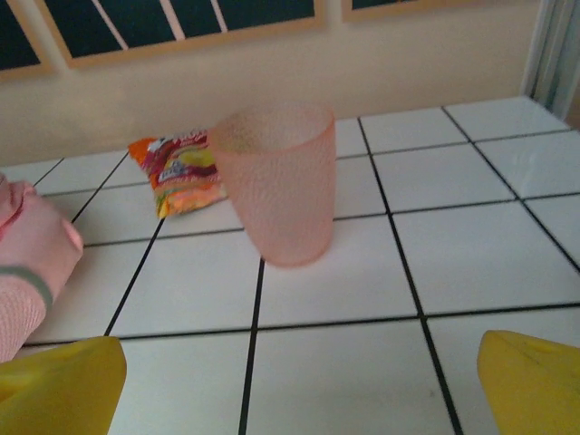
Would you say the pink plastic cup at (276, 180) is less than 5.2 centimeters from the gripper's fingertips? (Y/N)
N
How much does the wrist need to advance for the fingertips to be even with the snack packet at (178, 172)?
Approximately 24.4 centimeters.
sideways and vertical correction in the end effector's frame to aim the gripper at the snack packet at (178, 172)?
Shift 10.5 centimeters to the left and 3.4 centimeters down.
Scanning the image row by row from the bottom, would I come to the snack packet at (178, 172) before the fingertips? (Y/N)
N.
